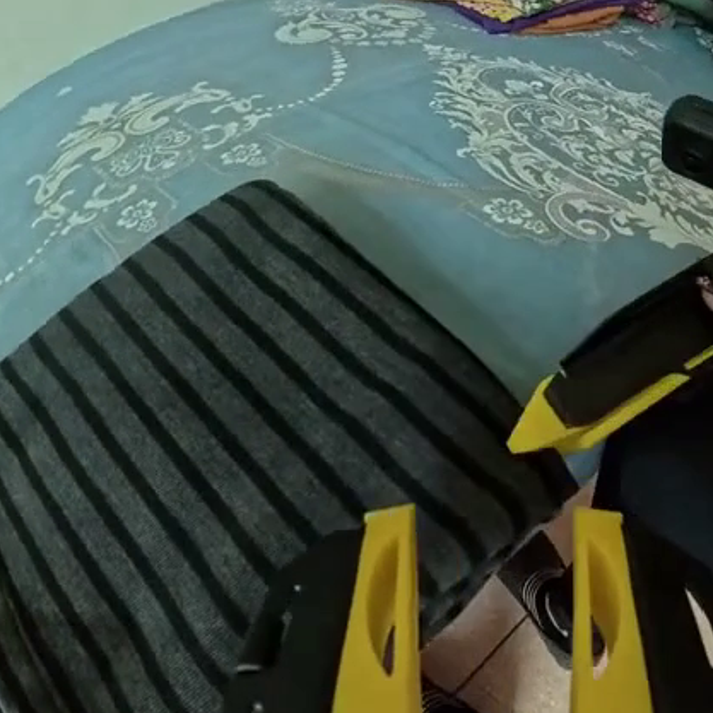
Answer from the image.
<question>Please report the distance between the lens and point column 255, row 317.</question>
<answer>45.1 centimeters</answer>
<question>Can you tell how far point column 366, row 214 is from the camera?</question>
<answer>63.5 centimeters</answer>
<question>What distance separates point column 366, row 214 from point column 652, row 267?</question>
<answer>37.8 centimeters</answer>
<question>I'd like to know which is nearer the camera: point column 245, row 241 or point column 361, row 212.</question>
<answer>Point column 245, row 241</answer>
